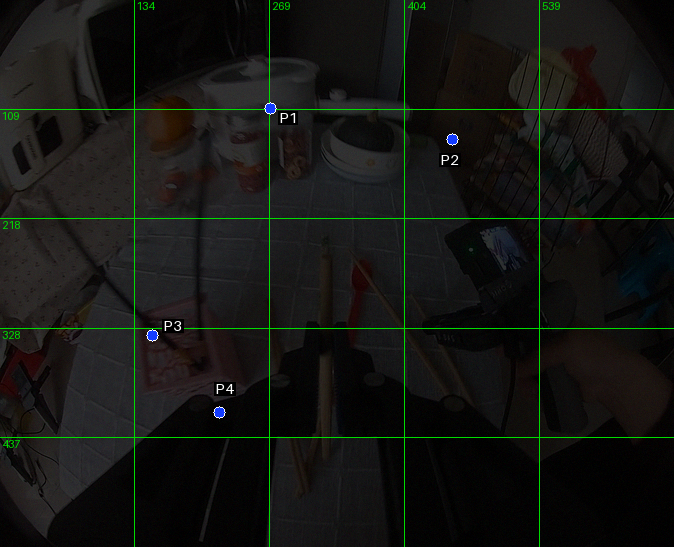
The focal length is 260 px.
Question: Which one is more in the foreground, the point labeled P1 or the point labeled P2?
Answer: Between the point labeled P1 and the point labeled P2, the one that comes first in depth is the point labeled P1.

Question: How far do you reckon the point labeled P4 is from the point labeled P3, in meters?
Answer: The actual distance between the point labeled P4 and the point labeled P3 is close to 0.185 meters.

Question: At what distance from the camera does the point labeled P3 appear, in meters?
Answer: The camera's distance to the point labeled P3 comes out to 0.199 meters.

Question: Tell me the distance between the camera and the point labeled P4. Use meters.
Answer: The point labeled P4 appears at a camera distance of 0.068 meters.

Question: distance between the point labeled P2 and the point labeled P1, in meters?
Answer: Measured in 3D, the distance from the point labeled P2 to the point labeled P1 is 0.938 meters.

